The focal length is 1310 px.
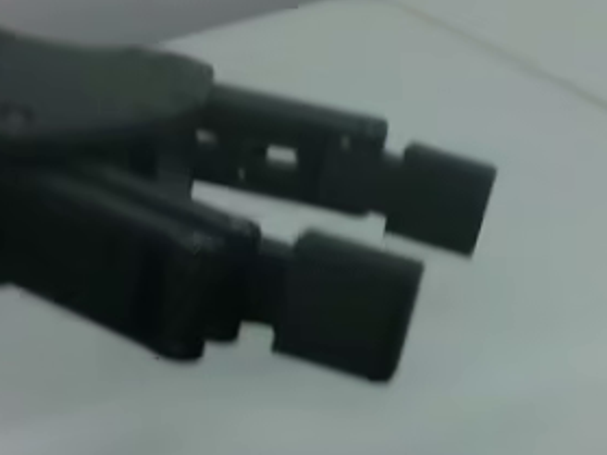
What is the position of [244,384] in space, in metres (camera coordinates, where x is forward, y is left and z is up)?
(0.399, 0.018, -0.048)

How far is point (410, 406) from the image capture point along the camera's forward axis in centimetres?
38.1

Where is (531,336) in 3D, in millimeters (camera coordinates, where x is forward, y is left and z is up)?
(406, -71, -34)

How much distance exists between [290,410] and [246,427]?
1.4cm

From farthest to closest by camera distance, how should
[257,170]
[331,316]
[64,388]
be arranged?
1. [64,388]
2. [257,170]
3. [331,316]

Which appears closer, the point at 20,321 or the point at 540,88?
the point at 20,321

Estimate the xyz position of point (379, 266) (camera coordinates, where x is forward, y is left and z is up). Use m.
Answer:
(0.268, -0.016, -0.008)

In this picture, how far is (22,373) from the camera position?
1.367ft

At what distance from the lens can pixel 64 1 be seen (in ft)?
2.314

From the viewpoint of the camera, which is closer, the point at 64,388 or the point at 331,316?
the point at 331,316

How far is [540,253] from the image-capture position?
17.68 inches

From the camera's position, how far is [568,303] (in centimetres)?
42.0

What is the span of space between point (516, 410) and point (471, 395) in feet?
0.049

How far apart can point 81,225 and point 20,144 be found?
0.020 meters

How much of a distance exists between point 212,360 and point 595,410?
4.70 inches

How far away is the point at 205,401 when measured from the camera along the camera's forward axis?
1.288ft

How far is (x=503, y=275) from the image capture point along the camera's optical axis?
44.0cm

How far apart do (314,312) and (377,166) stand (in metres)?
0.075

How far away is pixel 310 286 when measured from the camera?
270 mm

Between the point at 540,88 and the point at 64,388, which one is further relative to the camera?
the point at 540,88

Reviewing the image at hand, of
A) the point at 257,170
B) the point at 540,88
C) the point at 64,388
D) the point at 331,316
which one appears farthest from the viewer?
the point at 540,88

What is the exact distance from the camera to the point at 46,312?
1.470ft

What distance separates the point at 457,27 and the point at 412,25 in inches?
0.90
